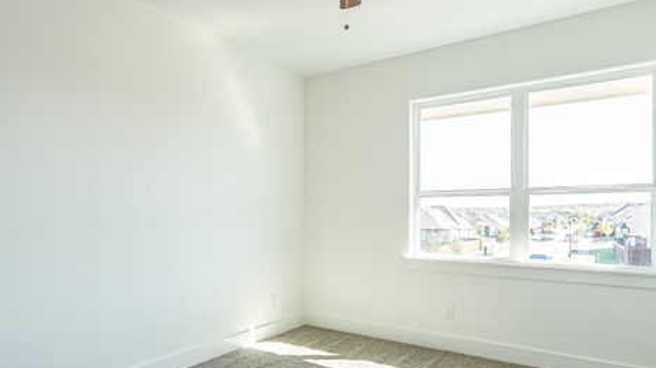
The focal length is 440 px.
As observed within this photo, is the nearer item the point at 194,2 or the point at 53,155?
the point at 53,155

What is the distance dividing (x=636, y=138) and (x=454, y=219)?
1.43 m

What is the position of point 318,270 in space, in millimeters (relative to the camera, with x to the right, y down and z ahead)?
(-116, 934, 4646)

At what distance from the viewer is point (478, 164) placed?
3.94m

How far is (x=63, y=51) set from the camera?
257 centimetres

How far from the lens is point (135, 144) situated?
9.82ft

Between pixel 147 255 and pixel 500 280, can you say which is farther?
pixel 500 280

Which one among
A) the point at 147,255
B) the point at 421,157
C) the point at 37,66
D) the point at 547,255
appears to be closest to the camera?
the point at 37,66

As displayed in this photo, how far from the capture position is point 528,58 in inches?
145

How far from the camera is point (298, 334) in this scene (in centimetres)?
426

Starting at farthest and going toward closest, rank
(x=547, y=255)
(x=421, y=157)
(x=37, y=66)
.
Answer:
(x=421, y=157)
(x=547, y=255)
(x=37, y=66)

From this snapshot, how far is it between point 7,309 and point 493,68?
387 centimetres

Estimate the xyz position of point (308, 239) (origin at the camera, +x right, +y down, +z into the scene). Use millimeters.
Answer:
(-226, 609, 4731)

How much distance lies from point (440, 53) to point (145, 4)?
2.50 m

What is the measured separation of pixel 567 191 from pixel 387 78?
1841 mm

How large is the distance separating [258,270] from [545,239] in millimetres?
2458

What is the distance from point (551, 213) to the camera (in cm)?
359

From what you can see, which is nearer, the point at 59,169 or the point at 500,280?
the point at 59,169

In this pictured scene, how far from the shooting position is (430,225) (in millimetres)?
4146

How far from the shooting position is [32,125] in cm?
240

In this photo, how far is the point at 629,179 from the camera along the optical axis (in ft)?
10.9

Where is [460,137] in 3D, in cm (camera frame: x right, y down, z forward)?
(118, -42, 406)

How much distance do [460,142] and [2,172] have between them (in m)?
3.48
